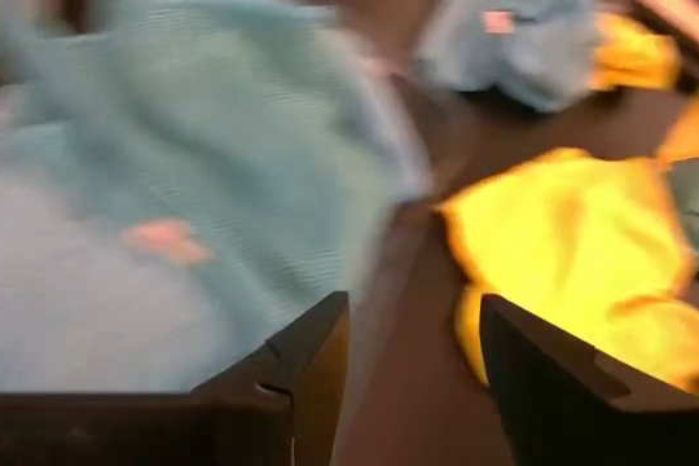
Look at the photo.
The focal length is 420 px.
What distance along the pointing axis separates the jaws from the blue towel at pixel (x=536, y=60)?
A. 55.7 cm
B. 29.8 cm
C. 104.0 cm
B
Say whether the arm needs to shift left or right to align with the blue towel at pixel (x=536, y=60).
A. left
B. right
B
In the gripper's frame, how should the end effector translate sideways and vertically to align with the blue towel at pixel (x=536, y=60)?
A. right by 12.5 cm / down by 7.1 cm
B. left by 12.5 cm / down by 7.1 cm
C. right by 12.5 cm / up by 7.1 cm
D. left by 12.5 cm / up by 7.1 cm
C
